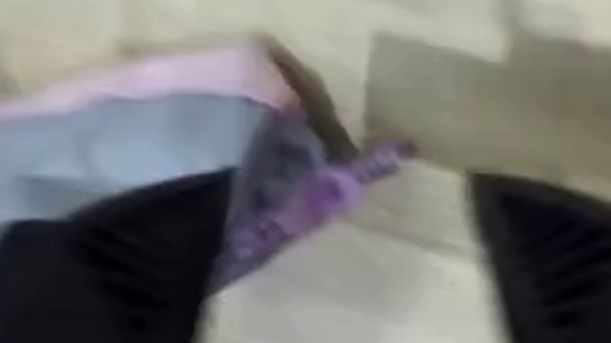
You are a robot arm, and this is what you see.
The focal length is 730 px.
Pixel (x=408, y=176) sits 26.8 centimeters from the camera.
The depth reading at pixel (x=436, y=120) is 25.1 centimeters.
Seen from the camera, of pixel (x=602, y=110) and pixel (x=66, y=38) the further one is pixel (x=66, y=38).
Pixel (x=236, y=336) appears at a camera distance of 35.8 centimeters.
